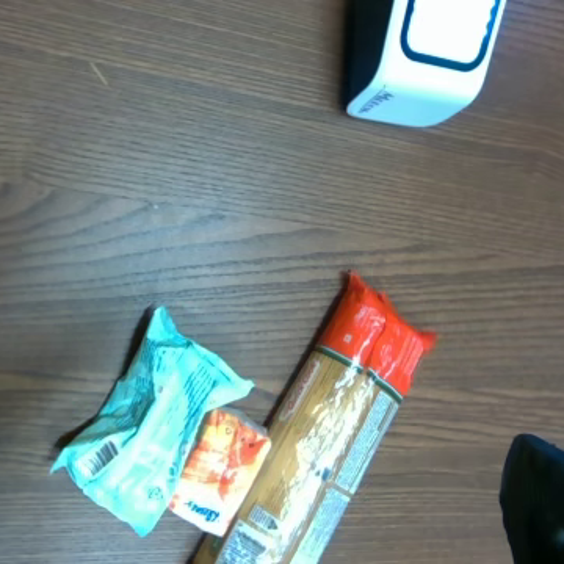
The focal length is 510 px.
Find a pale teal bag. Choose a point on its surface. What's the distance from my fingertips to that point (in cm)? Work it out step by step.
Where the fingertips would meet: at (219, 463), depth ≈ 9.5 cm
Pale teal bag: at (122, 459), depth ≈ 32.4 cm
Ahead = object depth - fingertip depth = 32.4 - 9.5 = 22.9 cm
Right of the fingertips ≈ -6.4 cm
Down from the fingertips ≈ 7.9 cm
Total distance = sqrt(ahead^2 + right^2 + down^2) = sqrt(22.9^2 + (-6.4)^2 + 7.9^2) = 25.1 cm
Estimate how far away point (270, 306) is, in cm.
38.5
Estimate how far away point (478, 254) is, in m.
0.447
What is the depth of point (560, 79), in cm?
47.5
